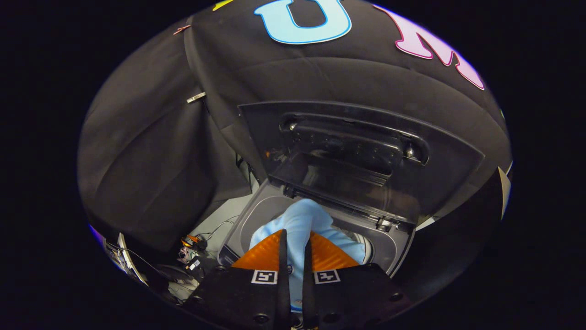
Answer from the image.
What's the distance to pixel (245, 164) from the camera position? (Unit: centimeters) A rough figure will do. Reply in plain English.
Pixel (245, 164) has a depth from the camera of 120 cm.
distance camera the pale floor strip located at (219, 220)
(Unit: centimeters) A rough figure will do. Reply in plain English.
Measured from the camera, the pale floor strip located at (219, 220) is 100 cm away.
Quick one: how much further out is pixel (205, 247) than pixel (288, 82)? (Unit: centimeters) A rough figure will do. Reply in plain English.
Depth-wise, pixel (205, 247) exceeds pixel (288, 82) by 40 cm.
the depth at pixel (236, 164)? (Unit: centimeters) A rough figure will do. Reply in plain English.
The camera is separated from pixel (236, 164) by 105 cm.
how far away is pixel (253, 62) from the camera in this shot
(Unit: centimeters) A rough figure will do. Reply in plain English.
Seen from the camera, pixel (253, 62) lies at a depth of 40 cm.
